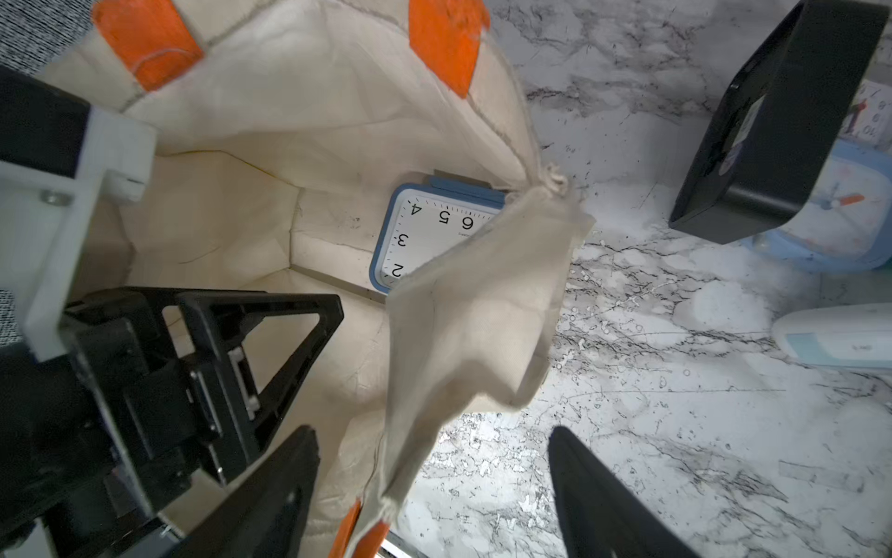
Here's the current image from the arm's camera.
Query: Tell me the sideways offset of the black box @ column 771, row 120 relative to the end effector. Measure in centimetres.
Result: Something like 22.2 centimetres right.
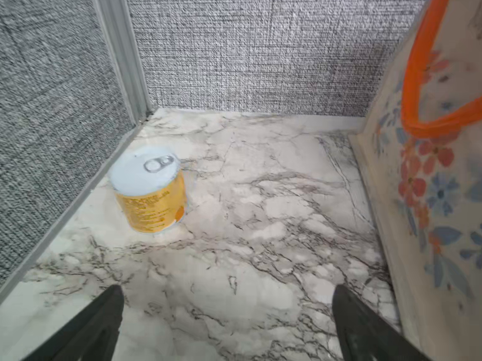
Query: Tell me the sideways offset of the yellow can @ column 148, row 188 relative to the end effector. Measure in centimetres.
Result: Something like 7.2 centimetres left.
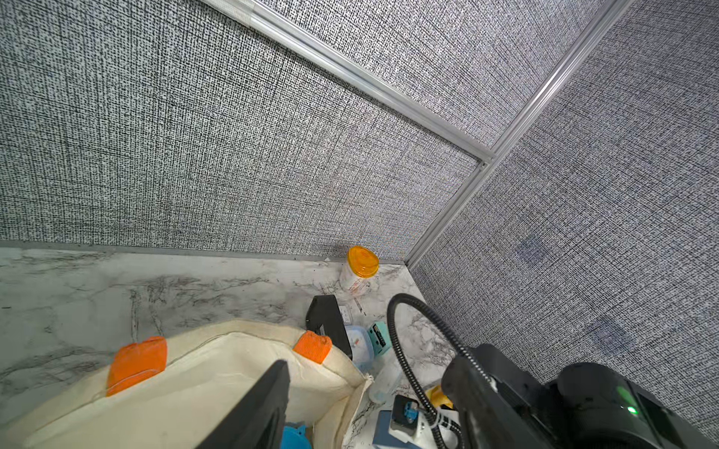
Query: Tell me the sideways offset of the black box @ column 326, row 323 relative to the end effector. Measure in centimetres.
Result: Something like 8.0 centimetres left.
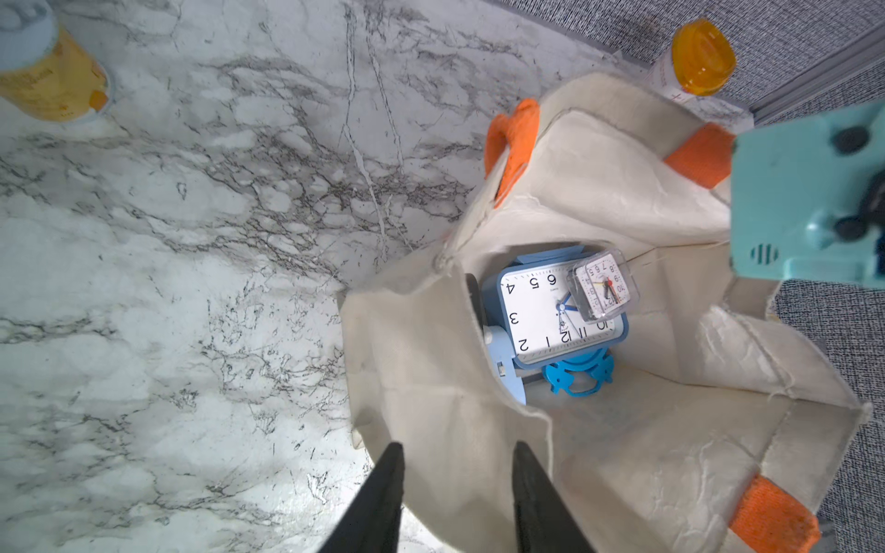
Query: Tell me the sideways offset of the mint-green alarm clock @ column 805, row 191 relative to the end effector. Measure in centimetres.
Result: Something like 13.5 centimetres right.
